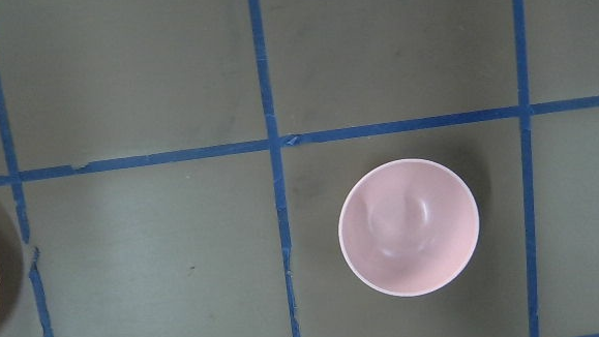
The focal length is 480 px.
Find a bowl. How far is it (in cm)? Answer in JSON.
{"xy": [409, 219], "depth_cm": 45.8}
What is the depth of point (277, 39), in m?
0.43
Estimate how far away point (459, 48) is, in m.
0.44
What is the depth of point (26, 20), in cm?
42.3
